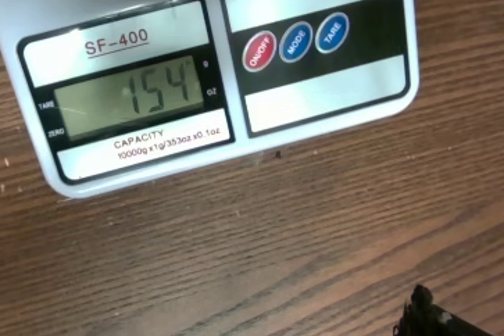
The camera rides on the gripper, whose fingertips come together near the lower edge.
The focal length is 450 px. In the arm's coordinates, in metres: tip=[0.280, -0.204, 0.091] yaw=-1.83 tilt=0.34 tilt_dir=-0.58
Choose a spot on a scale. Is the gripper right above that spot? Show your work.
Scale: pixel (206, 31)
Going straight down, the gripper lands at: (166, 212)
Gap right in the picture ≈ 0.014 m
Gap up in the picture ≈ 0.072 m
Picture right, in the arm's axes = (cos(yaw), sin(yaw)) = (cos(-1.83), sin(-1.83)) = (-0.256, -0.967)
Picture up, in the arm's axes = (-sin(yaw), cos(yaw)) = (0.967, -0.256)
Move = gap right × picture right + gap up × picture up = 0.014 × (-0.256, -0.967) + 0.072 × (0.967, -0.256) = (0.066, -0.032) m
New position = tip + move = (0.280, -0.204) + (0.066, -0.032) = (0.346, -0.236) m
Distance to move = √(0.066² + (-0.032)²) = 0.073 m
Lined up (within 0.02 m)? 0.073 ≥ 0.02, so no
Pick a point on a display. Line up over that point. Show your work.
Display: pixel (128, 97)
Going straight down, the gripper lands at: (166, 212)
Gap right in the picture ≈ -0.015 m
Gap up in the picture ≈ 0.048 m
Picture right, in the arm's axes = (cos(yaw), sin(yaw)) = (cos(-1.83), sin(-1.83)) = (-0.256, -0.967)
Picture up, in the arm's axes = (-sin(yaw), cos(yaw)) = (0.967, -0.256)
Move = gap right × picture right + gap up × picture up = -0.015 × (-0.256, -0.967) + 0.048 × (0.967, -0.256) = (0.050, 0.002) m
New position = tip + move = (0.280, -0.204) + (0.050, 0.002) = (0.330, -0.202) m
Distance to move = √(0.050² + 0.002²) = 0.050 m
Lined up already (within 0.02 m)? 0.050 ≥ 0.02, so no
